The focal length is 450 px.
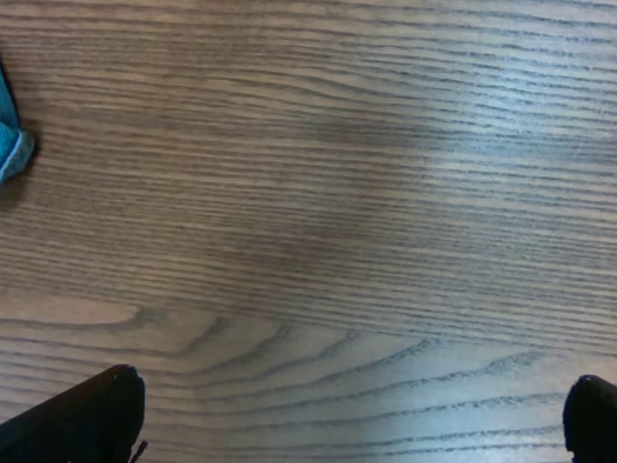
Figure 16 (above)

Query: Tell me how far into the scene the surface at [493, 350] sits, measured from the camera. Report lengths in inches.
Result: About 7.3 inches.
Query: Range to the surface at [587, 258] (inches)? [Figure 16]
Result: About 6.7 inches.
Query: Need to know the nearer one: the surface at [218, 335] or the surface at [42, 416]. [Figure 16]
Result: The surface at [42, 416].
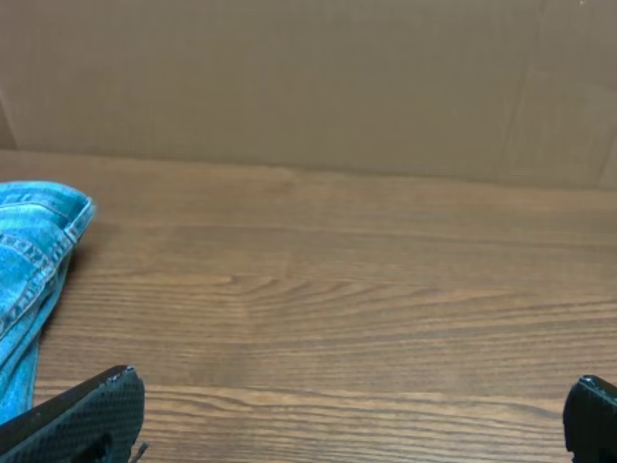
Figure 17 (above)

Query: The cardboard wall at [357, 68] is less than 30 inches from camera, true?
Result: Yes.
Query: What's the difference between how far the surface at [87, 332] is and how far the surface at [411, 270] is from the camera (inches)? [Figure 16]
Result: About 1.6 inches.
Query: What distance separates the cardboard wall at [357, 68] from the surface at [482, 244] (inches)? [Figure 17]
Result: About 10.3 inches.
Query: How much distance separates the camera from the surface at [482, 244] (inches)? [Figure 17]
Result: About 18.0 inches.
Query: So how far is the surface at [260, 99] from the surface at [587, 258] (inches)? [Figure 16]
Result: About 5.9 inches.
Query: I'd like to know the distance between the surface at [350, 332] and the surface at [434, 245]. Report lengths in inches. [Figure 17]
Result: About 6.3 inches.
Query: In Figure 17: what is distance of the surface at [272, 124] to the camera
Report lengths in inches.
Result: About 23.3 inches.
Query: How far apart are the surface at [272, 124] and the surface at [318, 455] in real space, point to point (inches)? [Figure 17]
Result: About 17.0 inches.
